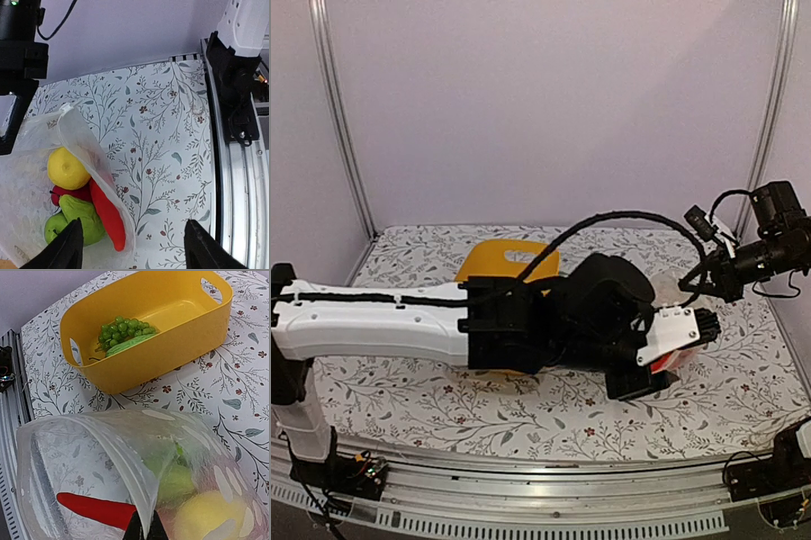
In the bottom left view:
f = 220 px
With depth held fixed, what translation aligns the gripper with the yellow basket at (192, 324)? (in millimeters) Right by 76 mm; up by 67 mm
Give me the depth of the yellow basket at (192, 324). (in millimeters) 308 mm
